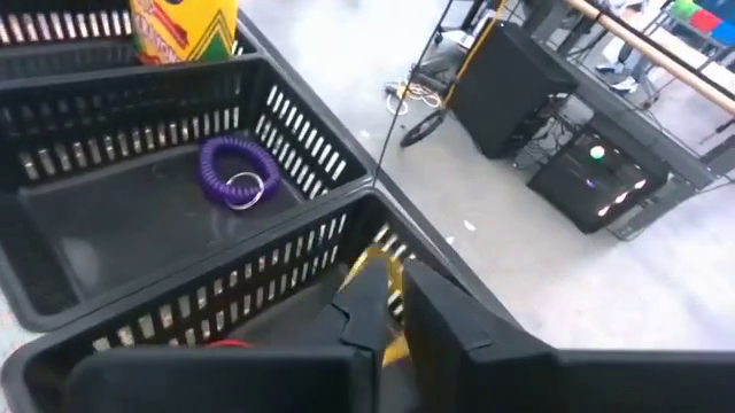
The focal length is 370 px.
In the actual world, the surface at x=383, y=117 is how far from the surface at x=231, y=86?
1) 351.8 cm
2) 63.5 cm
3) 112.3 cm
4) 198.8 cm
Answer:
4
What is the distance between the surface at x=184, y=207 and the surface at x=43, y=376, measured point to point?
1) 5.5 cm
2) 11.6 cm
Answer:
2
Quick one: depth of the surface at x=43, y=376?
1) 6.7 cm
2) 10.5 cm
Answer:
2
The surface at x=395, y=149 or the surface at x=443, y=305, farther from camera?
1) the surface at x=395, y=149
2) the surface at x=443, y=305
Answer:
1
